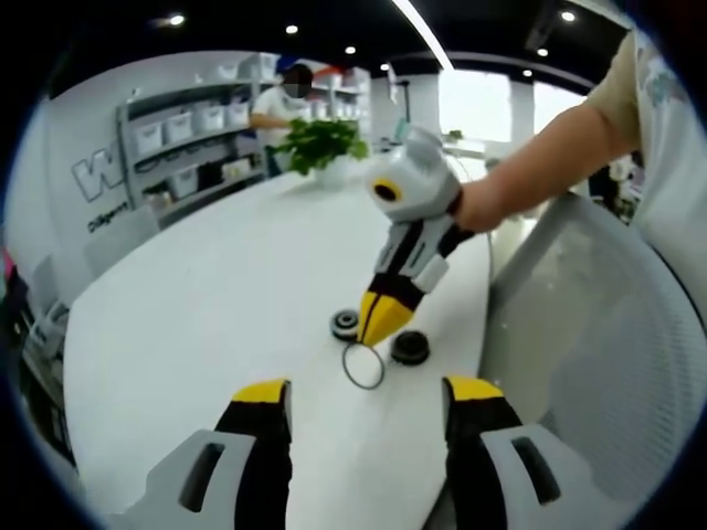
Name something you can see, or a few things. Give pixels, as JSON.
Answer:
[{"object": "ring", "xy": [363, 366]}]

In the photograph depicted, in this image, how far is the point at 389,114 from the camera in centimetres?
439.5

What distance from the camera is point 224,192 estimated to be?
2.384 meters

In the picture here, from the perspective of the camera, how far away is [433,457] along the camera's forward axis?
0.491 ft

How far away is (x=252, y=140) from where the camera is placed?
2.464 meters

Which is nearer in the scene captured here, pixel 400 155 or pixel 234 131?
pixel 400 155

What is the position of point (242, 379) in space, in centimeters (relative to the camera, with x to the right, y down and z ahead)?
(-13.9, 12.6, 22.8)

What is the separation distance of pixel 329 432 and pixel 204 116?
96.12 inches

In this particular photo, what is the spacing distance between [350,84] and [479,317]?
15.277ft

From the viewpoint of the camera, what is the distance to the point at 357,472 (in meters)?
0.146

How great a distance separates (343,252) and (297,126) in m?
0.657

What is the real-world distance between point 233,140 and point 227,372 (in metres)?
3.029

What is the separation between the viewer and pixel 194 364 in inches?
9.44

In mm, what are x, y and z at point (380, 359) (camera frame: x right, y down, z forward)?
(21, 98, 247)

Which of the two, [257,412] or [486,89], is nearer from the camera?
[257,412]

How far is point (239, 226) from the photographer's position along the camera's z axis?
2.084 ft

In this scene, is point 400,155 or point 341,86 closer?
point 400,155

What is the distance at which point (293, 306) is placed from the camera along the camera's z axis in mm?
330
